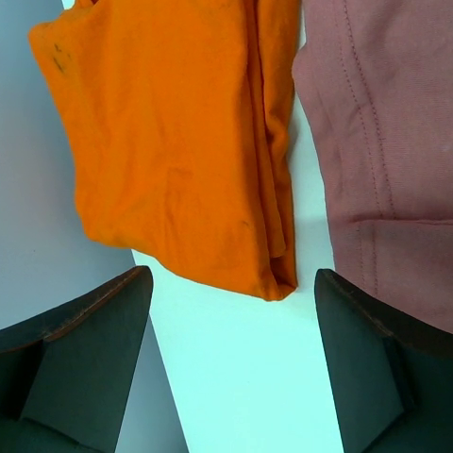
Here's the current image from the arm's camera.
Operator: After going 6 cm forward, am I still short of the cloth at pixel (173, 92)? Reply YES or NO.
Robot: YES.
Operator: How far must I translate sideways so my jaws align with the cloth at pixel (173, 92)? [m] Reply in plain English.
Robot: The off-center distance of the cloth at pixel (173, 92) from the gripper centerline is 0.039 m left.
